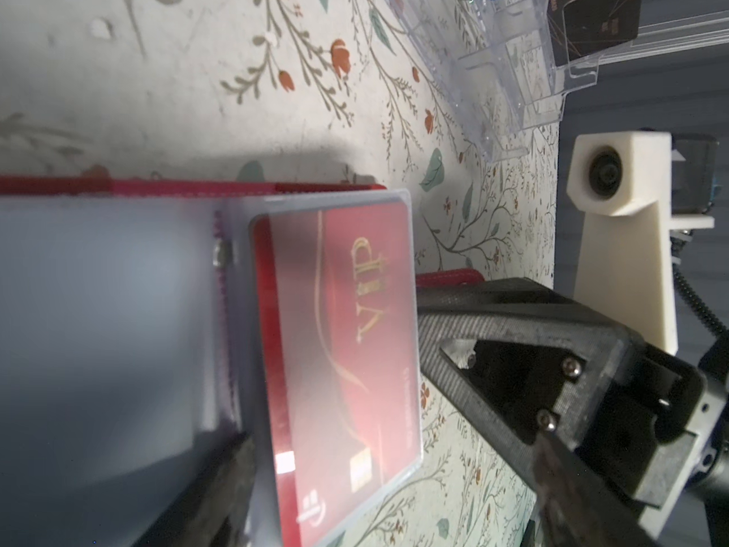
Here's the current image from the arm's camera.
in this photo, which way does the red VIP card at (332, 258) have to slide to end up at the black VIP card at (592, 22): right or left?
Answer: right
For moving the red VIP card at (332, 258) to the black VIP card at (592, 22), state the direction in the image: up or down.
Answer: up
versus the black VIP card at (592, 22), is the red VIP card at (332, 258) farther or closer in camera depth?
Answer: closer
